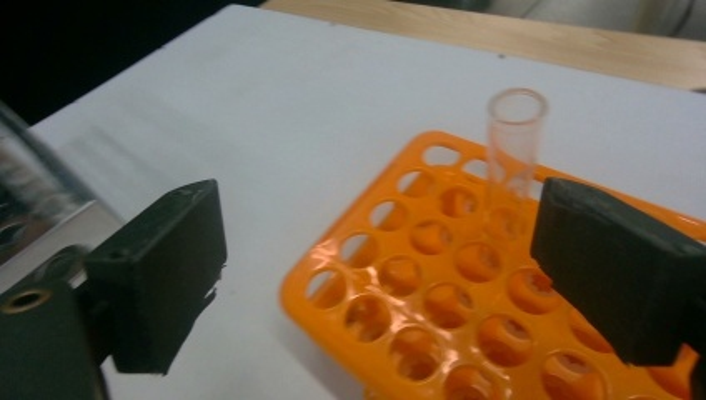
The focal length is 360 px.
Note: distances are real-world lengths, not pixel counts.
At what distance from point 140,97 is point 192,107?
0.275ft

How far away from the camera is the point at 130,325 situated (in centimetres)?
6.3

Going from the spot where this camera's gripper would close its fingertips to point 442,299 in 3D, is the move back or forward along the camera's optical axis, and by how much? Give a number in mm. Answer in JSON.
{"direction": "forward", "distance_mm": 29}

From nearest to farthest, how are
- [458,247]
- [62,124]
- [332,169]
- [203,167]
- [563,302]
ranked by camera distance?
[563,302]
[458,247]
[332,169]
[203,167]
[62,124]

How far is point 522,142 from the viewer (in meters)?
0.104

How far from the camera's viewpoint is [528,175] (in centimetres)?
11.8

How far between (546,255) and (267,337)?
0.156 meters

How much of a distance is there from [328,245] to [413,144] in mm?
73

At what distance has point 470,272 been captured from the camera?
146mm

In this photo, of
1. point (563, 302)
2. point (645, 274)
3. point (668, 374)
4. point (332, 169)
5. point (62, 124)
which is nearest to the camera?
point (645, 274)

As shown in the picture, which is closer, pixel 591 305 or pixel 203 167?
pixel 591 305

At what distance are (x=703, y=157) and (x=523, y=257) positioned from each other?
159 mm

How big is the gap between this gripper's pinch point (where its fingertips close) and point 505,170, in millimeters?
44

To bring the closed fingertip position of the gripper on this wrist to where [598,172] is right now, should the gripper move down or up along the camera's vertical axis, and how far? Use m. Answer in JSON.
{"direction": "up", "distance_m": 0.023}

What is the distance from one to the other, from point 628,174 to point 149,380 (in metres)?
0.297

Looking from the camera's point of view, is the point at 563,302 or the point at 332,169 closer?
the point at 563,302

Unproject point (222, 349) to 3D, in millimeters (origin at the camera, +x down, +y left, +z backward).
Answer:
(82, 71, -197)

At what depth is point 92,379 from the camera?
1.86 inches

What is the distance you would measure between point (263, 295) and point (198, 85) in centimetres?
27.4

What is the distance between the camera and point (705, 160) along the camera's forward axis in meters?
0.209

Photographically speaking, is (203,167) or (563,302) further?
(203,167)

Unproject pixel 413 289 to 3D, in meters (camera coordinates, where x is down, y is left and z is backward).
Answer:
(0.036, -0.025, -0.146)

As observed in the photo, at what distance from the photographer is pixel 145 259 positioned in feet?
0.207

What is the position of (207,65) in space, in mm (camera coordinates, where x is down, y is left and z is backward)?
(-153, 166, -413)

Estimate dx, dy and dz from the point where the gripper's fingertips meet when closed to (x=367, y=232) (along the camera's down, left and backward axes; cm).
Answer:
(0.8, 0.2, -5.4)

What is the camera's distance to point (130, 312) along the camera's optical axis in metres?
0.063

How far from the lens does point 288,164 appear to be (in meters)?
0.281
